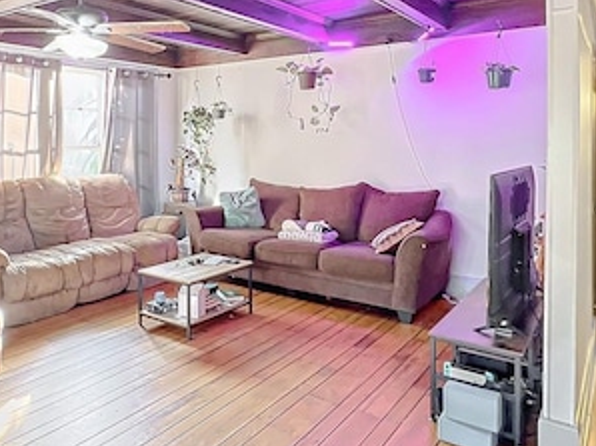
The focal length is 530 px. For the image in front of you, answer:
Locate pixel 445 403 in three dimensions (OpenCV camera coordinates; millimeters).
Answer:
(627, 805, 2837)

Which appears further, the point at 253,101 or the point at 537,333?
the point at 253,101

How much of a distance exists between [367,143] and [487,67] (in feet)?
4.06

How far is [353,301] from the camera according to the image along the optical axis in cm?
464

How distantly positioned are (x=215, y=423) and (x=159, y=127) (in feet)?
13.4

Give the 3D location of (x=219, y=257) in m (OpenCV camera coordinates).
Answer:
(-0.69, 0.26, 4.43)

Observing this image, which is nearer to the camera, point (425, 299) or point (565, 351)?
point (565, 351)

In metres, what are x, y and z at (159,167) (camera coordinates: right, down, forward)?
(-1.68, -0.67, 6.09)

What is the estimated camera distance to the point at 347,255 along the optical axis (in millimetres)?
4499

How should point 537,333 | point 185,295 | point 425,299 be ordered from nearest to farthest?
point 537,333 → point 185,295 → point 425,299

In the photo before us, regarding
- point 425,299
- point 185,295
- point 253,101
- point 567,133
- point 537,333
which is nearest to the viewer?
point 567,133

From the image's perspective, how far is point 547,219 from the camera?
259 centimetres

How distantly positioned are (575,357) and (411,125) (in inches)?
114

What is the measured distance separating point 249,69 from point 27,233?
2.98 meters

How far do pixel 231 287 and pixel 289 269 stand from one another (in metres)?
0.63

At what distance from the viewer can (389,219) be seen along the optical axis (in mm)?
4989

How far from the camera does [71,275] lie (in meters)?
4.00

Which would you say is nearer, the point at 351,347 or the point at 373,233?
the point at 351,347

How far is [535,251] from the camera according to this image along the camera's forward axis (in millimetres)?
3685

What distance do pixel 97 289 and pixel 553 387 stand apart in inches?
126

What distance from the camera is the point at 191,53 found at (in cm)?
594

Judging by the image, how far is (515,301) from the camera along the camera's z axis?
3013 mm

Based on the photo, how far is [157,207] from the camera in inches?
242
